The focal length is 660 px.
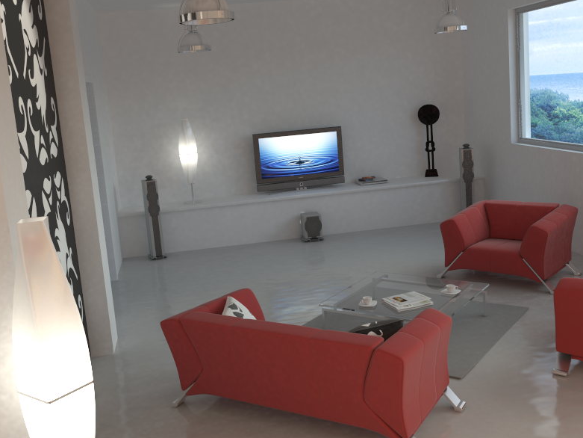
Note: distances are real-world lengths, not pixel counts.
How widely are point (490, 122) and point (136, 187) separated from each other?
535cm

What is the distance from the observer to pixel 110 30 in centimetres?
946

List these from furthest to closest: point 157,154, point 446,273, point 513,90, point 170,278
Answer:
point 157,154, point 513,90, point 170,278, point 446,273

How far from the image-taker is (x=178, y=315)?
4632 mm

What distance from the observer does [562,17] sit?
26.0 feet

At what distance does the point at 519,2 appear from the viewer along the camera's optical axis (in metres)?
8.55

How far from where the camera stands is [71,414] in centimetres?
276

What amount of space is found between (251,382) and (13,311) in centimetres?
200

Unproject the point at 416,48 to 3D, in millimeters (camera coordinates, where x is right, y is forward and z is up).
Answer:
(1951, 10285, 2645)

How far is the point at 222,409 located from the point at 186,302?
2.61 m

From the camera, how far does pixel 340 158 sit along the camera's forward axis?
10.1 m

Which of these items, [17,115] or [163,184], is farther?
[163,184]

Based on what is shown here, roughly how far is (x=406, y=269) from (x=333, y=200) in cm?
231

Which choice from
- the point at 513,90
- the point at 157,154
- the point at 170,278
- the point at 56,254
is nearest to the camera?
the point at 56,254

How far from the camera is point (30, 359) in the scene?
2683mm

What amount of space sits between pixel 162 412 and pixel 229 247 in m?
4.98

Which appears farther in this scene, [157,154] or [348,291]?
[157,154]

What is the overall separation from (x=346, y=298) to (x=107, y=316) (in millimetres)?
2146

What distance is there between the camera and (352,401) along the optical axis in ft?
13.2

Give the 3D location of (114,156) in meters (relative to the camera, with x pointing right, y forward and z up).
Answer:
(-2.62, 9.71, 0.92)

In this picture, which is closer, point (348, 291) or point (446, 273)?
point (348, 291)

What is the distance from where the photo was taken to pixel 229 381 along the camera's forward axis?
450 centimetres

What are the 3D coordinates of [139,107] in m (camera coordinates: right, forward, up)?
(-2.25, 9.73, 1.66)
